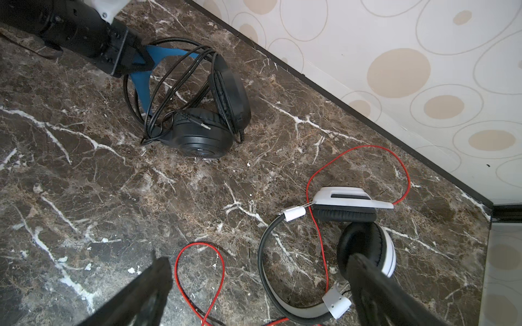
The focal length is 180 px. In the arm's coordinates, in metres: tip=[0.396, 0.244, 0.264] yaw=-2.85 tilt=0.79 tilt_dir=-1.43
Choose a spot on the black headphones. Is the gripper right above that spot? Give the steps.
Black headphones: at (193, 129)
Spot straight below the gripper: (238, 236)
Error right in the image ≈ -0.078 m
Error up in the image ≈ 0.151 m
Image right, in the arm's axes = (cos(yaw), sin(yaw)) = (cos(-2.85), sin(-2.85)) = (-0.958, -0.287)
Image up, in the arm's axes = (-sin(yaw), cos(yaw)) = (0.287, -0.958)
Move = error right × image right + error up × image up = -0.078 × (-0.958, -0.287) + 0.151 × (0.287, -0.958) = (0.118, -0.122) m
Goal = tip + move = (0.396, 0.244) + (0.118, -0.122) = (0.514, 0.122) m
Length of the move = √(0.118² + (-0.122)²) = 0.170 m
Lined up (within 0.02 m)? 0.170 ≥ 0.02, so no
